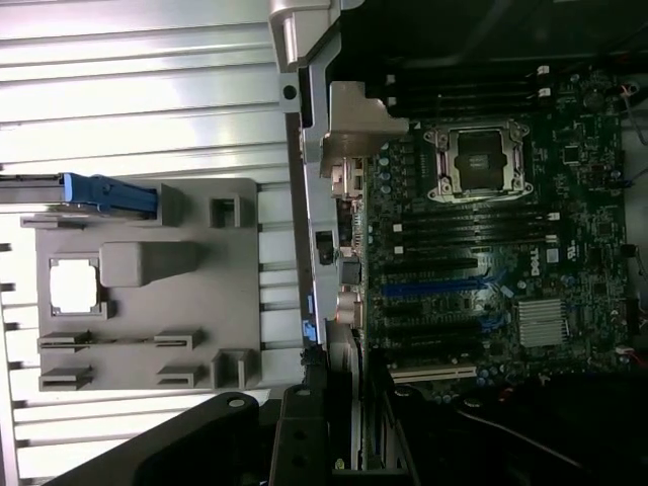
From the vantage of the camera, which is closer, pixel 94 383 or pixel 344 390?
pixel 344 390

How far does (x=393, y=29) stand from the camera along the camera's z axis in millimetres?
309

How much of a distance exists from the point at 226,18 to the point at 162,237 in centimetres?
22.5

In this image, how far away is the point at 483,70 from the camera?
0.38 m

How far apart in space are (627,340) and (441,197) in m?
0.23

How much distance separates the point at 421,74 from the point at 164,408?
1.361 feet

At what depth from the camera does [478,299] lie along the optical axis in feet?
1.26

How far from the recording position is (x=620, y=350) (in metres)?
0.39

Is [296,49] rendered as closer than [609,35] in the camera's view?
Yes

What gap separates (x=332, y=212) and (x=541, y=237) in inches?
10.01

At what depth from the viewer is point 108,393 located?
1.319ft

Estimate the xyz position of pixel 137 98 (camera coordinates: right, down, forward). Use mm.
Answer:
(-185, -149, 394)

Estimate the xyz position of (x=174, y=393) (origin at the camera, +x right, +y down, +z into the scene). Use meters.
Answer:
(-0.150, 0.148, 0.402)

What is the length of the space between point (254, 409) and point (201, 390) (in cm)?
33.8

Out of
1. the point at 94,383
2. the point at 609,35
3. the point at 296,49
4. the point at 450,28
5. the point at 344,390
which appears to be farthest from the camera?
the point at 94,383

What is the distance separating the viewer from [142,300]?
1.289 ft

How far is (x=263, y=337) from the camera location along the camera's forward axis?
40.1 cm

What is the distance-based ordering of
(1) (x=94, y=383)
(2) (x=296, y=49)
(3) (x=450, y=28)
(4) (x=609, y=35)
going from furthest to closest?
(1) (x=94, y=383)
(4) (x=609, y=35)
(3) (x=450, y=28)
(2) (x=296, y=49)

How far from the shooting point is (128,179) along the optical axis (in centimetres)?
39.1

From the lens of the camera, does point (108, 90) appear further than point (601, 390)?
Yes

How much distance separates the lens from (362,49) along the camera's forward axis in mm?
335

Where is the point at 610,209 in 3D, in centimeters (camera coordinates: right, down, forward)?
(28.0, -3.8, 38.5)

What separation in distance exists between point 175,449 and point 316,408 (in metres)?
0.03
